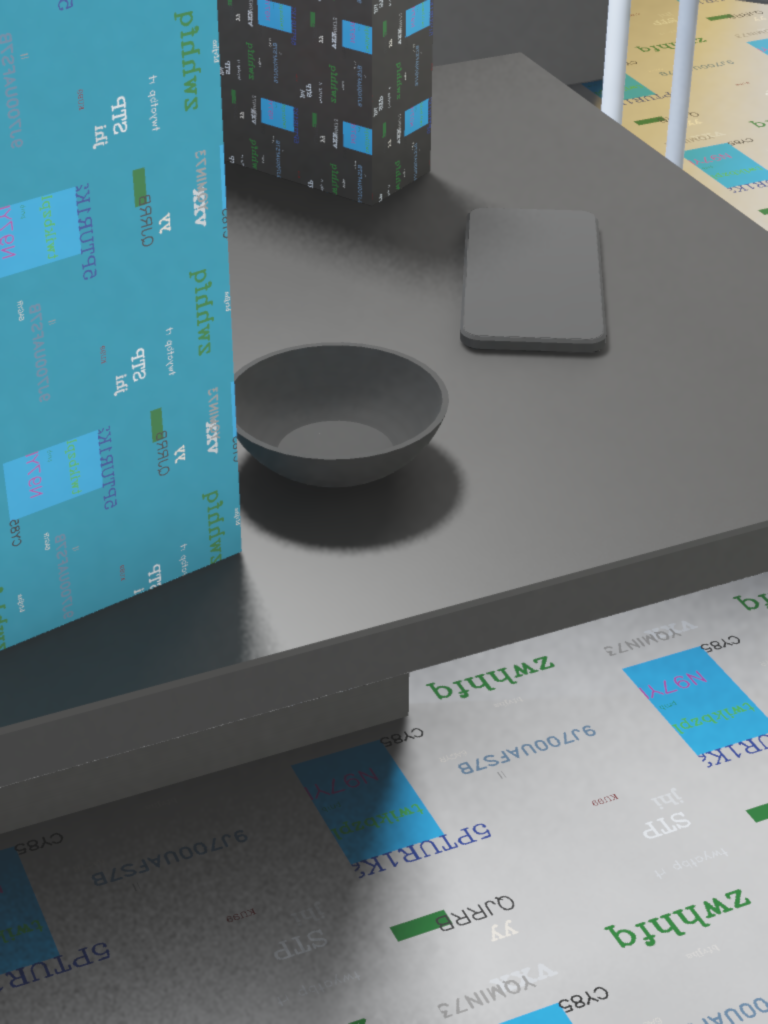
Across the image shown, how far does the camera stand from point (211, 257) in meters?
0.770

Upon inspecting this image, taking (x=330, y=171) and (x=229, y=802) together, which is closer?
(x=330, y=171)

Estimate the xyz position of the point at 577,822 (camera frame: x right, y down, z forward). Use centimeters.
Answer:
(18.0, 28.8, 180.5)

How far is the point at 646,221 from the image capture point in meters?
1.134

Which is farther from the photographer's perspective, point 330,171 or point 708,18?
point 708,18

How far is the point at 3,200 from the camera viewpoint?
700mm

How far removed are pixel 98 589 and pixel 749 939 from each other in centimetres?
103.0

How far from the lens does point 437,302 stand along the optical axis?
1050 millimetres

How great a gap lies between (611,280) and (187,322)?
0.362 meters

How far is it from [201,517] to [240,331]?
0.214m

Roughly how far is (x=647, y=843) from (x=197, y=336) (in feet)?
3.648

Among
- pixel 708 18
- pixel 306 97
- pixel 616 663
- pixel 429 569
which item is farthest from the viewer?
pixel 708 18

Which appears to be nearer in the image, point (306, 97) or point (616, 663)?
point (306, 97)

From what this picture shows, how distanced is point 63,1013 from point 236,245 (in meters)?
0.782

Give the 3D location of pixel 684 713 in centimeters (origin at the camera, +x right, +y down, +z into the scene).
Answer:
(29.9, 20.0, 193.5)

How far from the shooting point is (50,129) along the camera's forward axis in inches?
27.50

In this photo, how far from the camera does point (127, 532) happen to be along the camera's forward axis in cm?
81.0

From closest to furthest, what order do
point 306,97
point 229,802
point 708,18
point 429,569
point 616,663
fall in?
point 429,569 → point 306,97 → point 229,802 → point 616,663 → point 708,18

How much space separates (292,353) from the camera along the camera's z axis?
3.082ft

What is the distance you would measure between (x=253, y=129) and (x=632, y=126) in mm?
2072

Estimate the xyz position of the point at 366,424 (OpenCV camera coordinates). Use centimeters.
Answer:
(-0.8, -4.2, 93.8)

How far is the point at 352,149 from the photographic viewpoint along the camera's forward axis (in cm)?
113.7

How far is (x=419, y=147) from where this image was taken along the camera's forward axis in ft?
3.840
